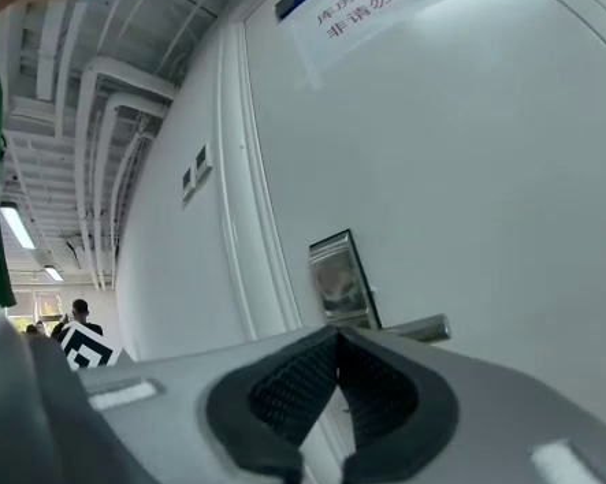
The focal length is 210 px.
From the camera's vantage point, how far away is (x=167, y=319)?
67.9 centimetres

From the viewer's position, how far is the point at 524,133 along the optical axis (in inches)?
7.01

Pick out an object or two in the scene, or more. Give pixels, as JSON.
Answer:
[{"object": "plate", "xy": [342, 276]}]

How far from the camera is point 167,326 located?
679mm

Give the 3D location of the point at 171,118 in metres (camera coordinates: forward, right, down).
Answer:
(0.801, -0.628, -0.547)

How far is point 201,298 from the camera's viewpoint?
1.889 feet

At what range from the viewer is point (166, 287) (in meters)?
0.69

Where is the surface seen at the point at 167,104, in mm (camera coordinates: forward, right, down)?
(876, -738, -688)

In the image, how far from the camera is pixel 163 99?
2.882 feet

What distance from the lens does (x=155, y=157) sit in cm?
81.6

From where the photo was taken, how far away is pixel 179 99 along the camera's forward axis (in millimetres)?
793
